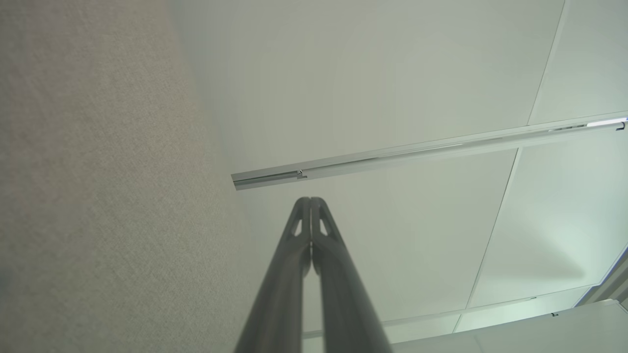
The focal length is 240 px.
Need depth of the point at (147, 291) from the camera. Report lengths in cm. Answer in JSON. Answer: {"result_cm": 18.8}
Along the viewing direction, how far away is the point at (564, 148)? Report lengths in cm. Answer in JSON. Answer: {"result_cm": 65.1}
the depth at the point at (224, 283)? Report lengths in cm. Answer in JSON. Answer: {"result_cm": 31.9}
